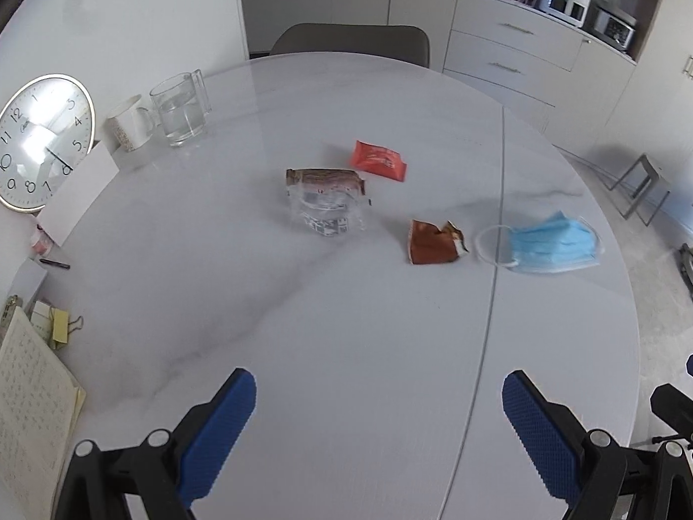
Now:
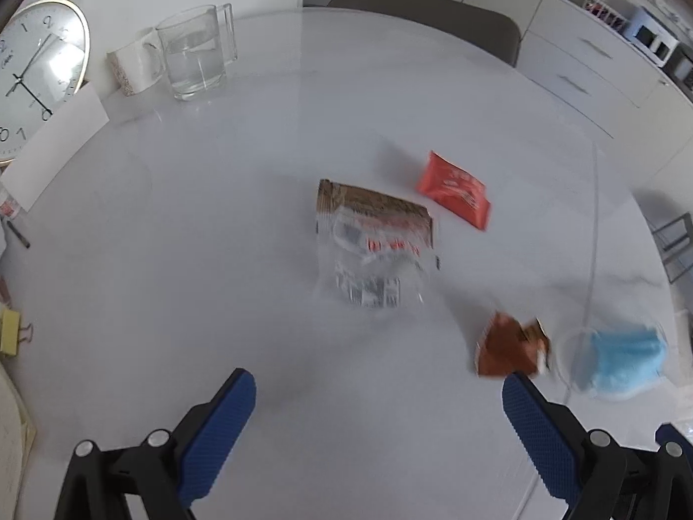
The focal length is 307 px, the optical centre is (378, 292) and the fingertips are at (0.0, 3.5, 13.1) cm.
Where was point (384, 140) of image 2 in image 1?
[325, 142]
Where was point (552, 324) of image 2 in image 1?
[468, 227]
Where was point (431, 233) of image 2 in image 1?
[363, 187]
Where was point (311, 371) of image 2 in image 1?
[296, 278]
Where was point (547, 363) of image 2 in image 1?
[464, 247]
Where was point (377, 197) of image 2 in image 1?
[321, 171]
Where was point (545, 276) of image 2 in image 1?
[458, 199]
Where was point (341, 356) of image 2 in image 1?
[315, 265]
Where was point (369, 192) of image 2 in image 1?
[318, 170]
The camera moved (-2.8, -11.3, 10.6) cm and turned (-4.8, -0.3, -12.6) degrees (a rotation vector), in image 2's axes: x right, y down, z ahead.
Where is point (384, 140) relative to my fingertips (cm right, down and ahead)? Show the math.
Match in image 1: (325, 142)
Lens distortion: too large to triangulate
Estimated depth ≈ 30.3 cm
Right of the camera ≈ 0.6 cm
Down from the camera ≈ -16.4 cm
Offset = (right, down, depth) - fingertips = (0.6, -16.4, 30.3) - (0.0, 3.5, 13.1) = (0.6, -19.9, 17.2) cm
Would the fingertips close on that exact spot? no
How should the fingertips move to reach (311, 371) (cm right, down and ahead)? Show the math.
Match in image 1: (296, 278)
Lens distortion: small
Corrected for the turn = (296, 278) rotated by (4.8, 0.3, 12.6) degrees = (305, 235)
Parallax in y = 235 - 371 = -136 px
Pixels from centre = 235 - 292 = -57 px
Depth = (focal length · move down - pixels from centre · move ahead) / parallax = (307 · (-11.3) - (-57) · 10.6) / (-136) = (-3469.1 - (-604.2)) / (-136) = -2864.9 / (-136) = 21.1 cm
Right of the camera ≈ -4.8 cm
Down from the camera ≈ 5.7 cm
Offset = (right, down, depth) - fingertips = (-4.8, 5.7, 21.1) - (0.0, 3.5, 13.1) = (-4.8, 2.2, 8.0) cm
Would the fingertips close on that exact spot? no
